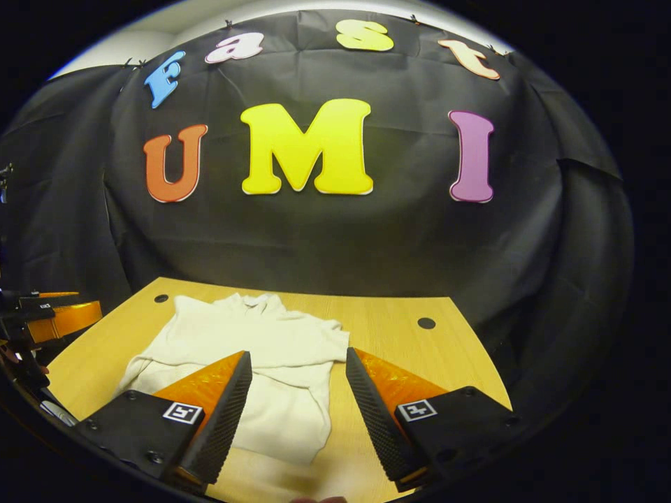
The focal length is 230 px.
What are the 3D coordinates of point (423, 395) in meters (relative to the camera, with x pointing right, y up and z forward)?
(0.047, -0.078, 0.082)

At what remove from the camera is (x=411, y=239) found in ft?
1.99

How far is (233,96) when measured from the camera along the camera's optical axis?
1.536 ft

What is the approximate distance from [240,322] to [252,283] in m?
0.22

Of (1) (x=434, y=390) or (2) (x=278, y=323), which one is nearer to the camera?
(1) (x=434, y=390)

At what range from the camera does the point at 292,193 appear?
22.73 inches

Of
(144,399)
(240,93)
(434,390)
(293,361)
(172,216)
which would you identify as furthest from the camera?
(172,216)

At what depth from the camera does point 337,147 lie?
52.5cm

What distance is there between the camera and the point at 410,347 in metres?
0.47

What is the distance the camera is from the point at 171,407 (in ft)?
0.16

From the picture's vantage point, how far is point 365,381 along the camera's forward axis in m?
0.10

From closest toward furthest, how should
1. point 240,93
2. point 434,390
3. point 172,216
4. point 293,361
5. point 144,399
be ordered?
point 144,399 < point 434,390 < point 293,361 < point 240,93 < point 172,216

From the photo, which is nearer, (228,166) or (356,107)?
(356,107)

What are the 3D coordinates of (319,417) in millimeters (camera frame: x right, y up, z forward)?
(-11, -314, 275)

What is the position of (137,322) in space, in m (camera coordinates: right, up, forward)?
(-0.567, -0.237, 0.424)

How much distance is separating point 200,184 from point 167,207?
0.18 metres

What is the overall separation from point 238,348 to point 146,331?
0.30 metres

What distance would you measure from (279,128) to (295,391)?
0.70 m

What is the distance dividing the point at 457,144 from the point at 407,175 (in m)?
0.20

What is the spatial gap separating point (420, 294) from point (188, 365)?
26.81 inches

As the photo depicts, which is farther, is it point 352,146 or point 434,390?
point 352,146

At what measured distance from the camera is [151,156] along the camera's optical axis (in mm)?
534

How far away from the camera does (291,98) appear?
1.570ft
